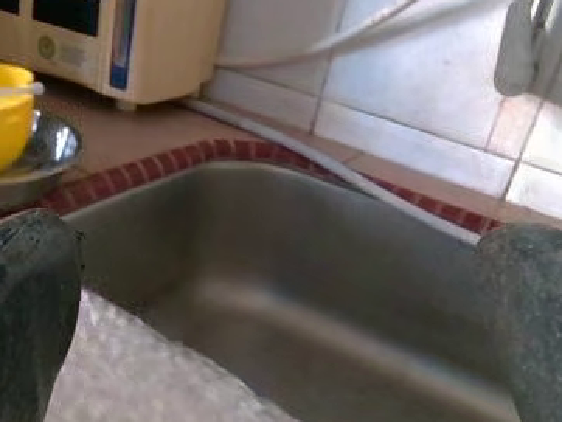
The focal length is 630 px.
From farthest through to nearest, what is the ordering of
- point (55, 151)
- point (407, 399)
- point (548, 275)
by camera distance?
1. point (407, 399)
2. point (55, 151)
3. point (548, 275)

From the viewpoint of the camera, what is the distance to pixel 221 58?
0.644 metres

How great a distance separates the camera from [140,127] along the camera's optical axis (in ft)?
1.725

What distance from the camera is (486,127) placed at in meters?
0.558

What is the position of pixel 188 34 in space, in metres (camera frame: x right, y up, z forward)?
(-0.081, 0.155, 0.546)

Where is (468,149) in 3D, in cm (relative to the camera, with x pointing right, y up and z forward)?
(16.5, 5.5, 57.0)

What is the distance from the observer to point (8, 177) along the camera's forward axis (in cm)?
34.3

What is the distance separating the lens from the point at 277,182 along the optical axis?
0.546 m

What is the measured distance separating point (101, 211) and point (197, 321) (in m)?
0.170

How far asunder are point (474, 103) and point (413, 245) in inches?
5.68

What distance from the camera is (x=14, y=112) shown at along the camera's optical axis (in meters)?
0.339

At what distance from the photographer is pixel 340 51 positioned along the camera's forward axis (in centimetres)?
59.4

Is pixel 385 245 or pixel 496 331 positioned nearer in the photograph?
pixel 496 331

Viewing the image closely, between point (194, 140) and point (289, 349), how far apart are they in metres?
0.200

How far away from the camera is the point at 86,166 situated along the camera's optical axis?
43.0 cm

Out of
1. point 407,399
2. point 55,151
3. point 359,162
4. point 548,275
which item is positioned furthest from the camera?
point 359,162

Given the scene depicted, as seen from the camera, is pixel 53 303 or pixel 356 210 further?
pixel 356 210

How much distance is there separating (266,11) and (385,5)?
11.8cm

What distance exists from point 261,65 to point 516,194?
0.269m

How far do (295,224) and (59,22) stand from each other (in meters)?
0.264

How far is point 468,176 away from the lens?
57.5cm

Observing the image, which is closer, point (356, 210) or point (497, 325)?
point (497, 325)

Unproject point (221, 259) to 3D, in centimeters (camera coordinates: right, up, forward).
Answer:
(-5.4, -4.4, 56.3)
